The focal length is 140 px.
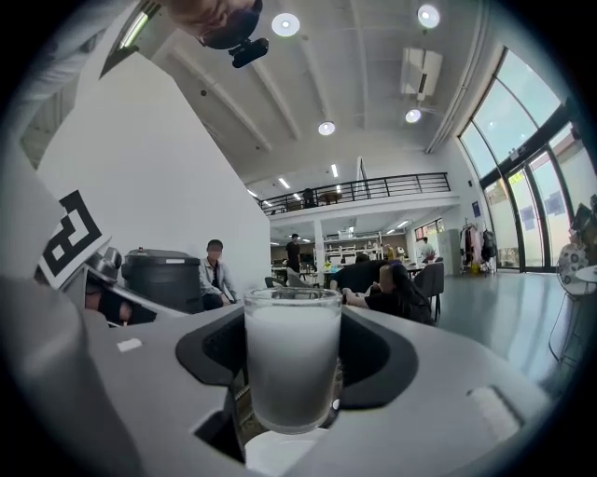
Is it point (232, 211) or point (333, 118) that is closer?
point (232, 211)

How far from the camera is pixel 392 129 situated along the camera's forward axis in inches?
154.12

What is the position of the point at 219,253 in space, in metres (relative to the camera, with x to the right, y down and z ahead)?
(-0.807, 0.175, 1.368)

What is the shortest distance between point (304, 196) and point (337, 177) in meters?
2.717

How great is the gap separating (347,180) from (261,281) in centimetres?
634.3

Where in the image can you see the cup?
(292,368)

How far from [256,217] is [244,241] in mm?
663

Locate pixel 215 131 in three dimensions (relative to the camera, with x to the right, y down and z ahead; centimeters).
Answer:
(-293.3, -386.3, 399.0)

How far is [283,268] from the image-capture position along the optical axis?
25.188 ft

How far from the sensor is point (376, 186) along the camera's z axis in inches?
169.25

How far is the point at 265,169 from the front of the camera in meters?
5.597

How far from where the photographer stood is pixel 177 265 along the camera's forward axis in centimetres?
70.1

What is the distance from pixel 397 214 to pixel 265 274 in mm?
4912

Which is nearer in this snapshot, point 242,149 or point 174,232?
point 174,232

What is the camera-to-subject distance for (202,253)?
1.560 meters

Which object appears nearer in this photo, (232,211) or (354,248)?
(232,211)

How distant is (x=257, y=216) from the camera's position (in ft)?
9.602

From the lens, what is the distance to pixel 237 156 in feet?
17.952
